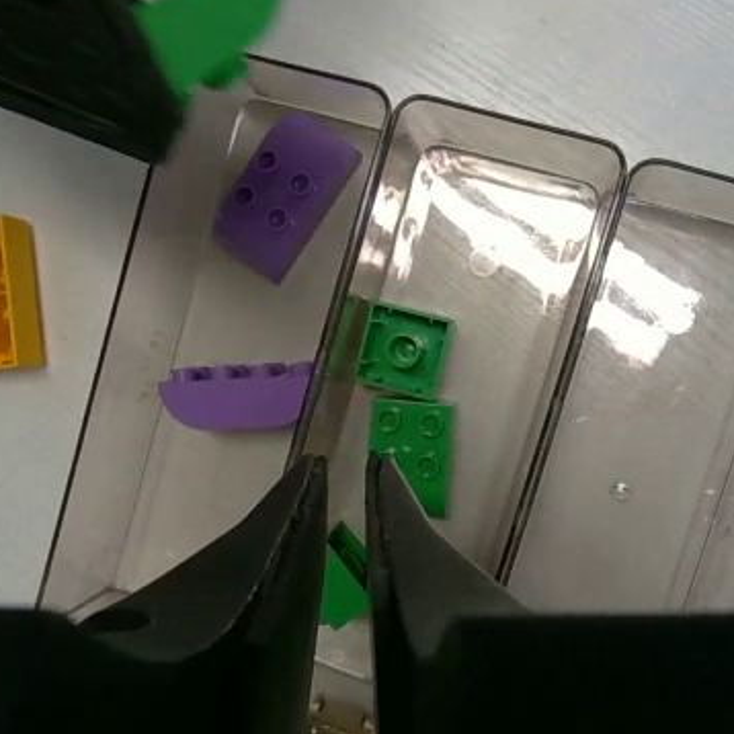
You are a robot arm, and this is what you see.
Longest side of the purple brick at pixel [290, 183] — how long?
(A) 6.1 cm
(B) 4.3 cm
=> A
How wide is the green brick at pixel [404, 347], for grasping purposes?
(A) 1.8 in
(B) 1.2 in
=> B
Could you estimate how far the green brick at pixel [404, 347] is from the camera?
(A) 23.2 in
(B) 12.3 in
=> B
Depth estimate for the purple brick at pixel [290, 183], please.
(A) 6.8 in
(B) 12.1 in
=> B
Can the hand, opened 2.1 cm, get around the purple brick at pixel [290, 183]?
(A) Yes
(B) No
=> B
